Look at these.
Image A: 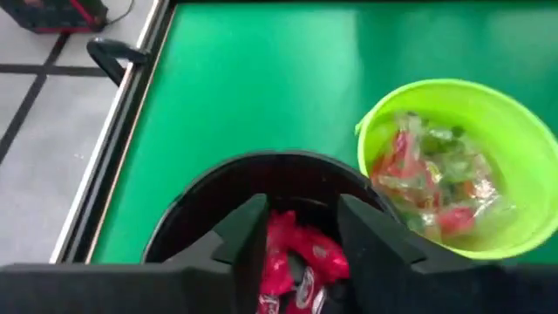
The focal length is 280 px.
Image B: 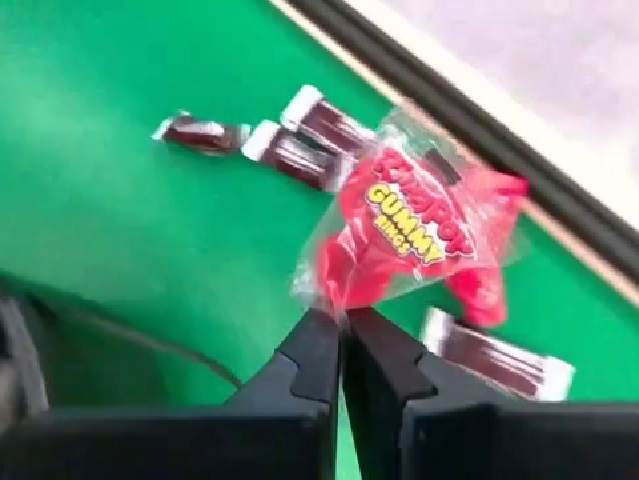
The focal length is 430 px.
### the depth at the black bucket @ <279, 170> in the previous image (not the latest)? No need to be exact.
22 cm

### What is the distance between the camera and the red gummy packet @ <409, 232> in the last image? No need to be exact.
10 cm

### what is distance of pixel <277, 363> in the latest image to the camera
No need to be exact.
7 cm

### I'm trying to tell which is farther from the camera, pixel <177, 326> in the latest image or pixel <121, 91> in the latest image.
Pixel <121, 91> in the latest image

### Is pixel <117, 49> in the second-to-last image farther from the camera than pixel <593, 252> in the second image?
Yes

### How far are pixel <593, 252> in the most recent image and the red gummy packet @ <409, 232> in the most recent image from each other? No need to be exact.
21 cm

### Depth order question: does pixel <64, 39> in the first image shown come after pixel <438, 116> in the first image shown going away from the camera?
Yes

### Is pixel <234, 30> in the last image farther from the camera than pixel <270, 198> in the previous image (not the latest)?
Yes

